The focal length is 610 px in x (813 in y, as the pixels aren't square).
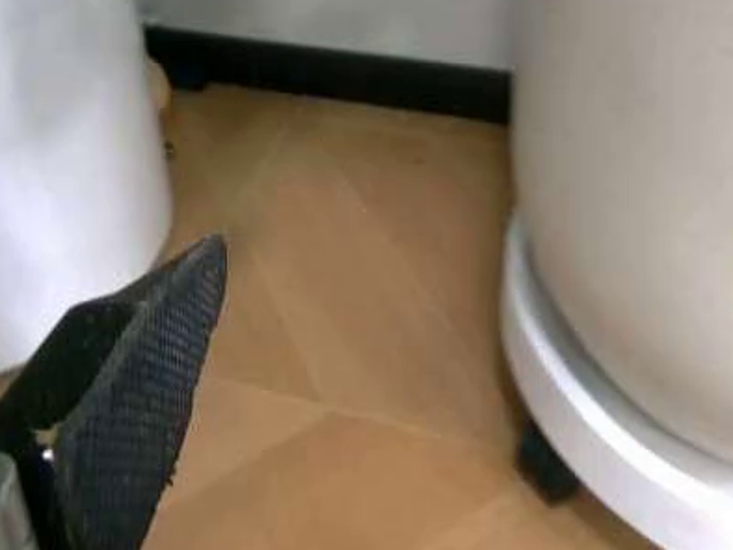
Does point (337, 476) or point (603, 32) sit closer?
point (603, 32)

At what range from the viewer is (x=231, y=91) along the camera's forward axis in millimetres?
935

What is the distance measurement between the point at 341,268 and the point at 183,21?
456 millimetres

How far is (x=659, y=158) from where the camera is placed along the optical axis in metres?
0.311

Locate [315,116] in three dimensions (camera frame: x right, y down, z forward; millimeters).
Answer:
(-73, -174, 884)

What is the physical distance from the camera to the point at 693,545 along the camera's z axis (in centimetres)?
38.8

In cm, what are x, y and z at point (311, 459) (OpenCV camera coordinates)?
(-4.7, 12.1, 53.5)

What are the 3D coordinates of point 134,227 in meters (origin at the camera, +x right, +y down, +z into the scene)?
(-0.244, -0.038, 0.660)

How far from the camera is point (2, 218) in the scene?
548mm

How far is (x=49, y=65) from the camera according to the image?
525 millimetres

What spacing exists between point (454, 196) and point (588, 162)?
389mm

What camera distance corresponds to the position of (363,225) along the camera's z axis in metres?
0.722

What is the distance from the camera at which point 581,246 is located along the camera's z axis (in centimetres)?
39.1

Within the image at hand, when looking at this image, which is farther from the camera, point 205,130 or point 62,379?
point 205,130

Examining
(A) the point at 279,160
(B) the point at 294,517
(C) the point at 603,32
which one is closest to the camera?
(C) the point at 603,32

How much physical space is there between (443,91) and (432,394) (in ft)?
1.338

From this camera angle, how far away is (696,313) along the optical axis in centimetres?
32.6

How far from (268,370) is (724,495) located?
0.399 meters

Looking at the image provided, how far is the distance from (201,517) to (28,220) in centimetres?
25.4

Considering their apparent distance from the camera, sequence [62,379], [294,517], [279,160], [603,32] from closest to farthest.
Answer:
[62,379] < [603,32] < [294,517] < [279,160]

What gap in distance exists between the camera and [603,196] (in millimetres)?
357

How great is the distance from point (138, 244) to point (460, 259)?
1.157ft

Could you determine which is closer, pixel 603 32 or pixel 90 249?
pixel 603 32
